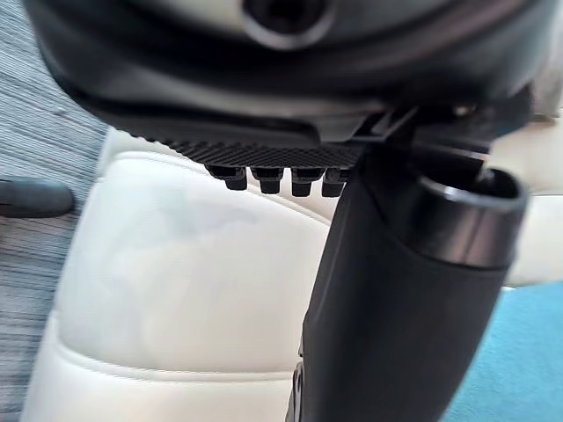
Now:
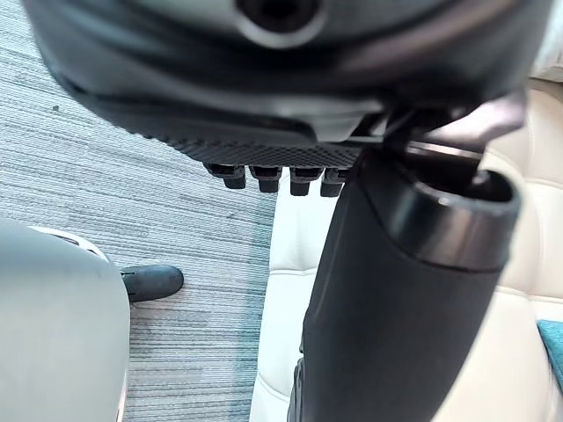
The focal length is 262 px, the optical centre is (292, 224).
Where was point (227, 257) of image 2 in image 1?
[55, 171]
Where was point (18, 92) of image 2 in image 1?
out of view
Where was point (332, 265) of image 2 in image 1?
on the gripper
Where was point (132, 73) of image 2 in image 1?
on the gripper
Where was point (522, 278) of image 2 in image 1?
hidden
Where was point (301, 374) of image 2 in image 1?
on the gripper
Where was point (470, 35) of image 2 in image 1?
on the gripper
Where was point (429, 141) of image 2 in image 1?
moved
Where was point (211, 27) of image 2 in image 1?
on the gripper
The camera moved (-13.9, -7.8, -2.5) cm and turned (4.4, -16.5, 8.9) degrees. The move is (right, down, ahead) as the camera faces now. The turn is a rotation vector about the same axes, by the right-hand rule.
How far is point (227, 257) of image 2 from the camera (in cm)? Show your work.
In image 1: (55, 171)
Lens distortion: small
Without the rotation = (55, 171) rotated by (-4.4, 16.5, -8.9) degrees = (164, 224)
Shift in x = 164 - 227 = -63 px
Pixels from centre = 164 - 292 = -128 px
Depth = (focal length * move right - pixels from centre * move ahead) / shift = (262 * (-13.9) - (-128) * (-2.5)) / (-63) = (-3641.8 - 320) / (-63) = -3961.8 / (-63) = 62.9 cm
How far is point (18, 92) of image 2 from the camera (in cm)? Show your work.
In image 1: out of view, so can't triangulate
Depth by eye: about 51.9 cm
